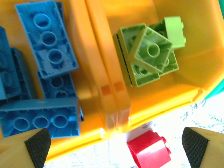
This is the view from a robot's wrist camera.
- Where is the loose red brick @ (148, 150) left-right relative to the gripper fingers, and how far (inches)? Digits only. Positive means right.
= 1.6
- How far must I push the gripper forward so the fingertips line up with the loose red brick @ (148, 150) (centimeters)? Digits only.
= 4.0
